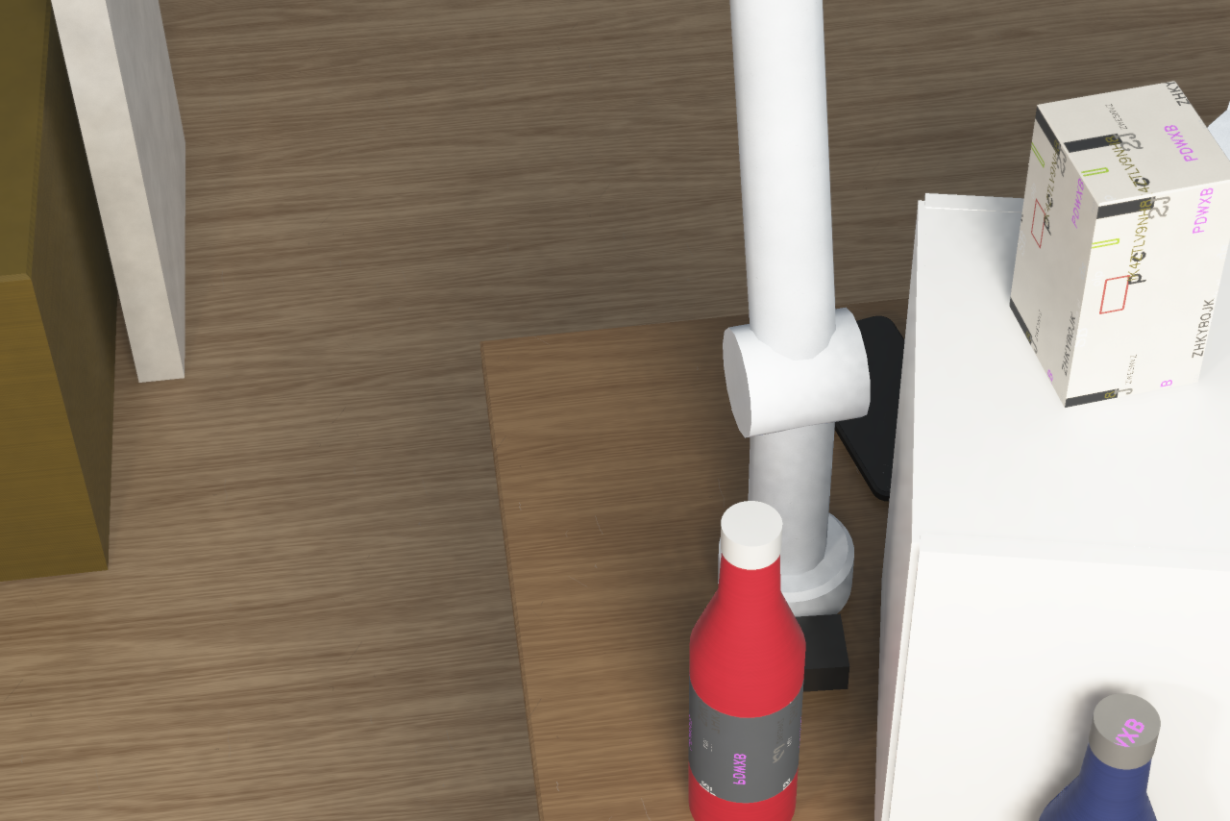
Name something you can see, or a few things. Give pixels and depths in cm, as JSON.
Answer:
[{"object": "bottle", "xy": [746, 680], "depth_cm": 117.8}]

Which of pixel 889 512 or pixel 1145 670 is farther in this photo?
pixel 889 512

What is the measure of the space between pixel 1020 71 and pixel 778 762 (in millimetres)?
1776

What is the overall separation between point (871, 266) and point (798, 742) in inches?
55.77

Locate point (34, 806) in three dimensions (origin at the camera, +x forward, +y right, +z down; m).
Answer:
(2.112, -0.528, 0.359)

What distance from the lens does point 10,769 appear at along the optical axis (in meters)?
2.141

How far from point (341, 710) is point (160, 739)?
0.553ft

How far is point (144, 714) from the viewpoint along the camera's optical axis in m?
2.183

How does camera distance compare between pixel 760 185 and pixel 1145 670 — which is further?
pixel 760 185

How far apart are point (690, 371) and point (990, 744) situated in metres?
0.476

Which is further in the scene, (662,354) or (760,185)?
(662,354)

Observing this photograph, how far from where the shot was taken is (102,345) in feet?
7.969

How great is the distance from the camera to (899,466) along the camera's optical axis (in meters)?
1.229

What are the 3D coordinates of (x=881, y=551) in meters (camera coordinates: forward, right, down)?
(1.427, 0.164, 0.086)

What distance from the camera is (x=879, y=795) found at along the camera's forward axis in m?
1.231

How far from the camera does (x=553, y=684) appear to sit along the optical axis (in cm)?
135.9

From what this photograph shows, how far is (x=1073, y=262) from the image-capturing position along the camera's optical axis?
1043 mm

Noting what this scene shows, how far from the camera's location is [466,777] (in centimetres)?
212.6
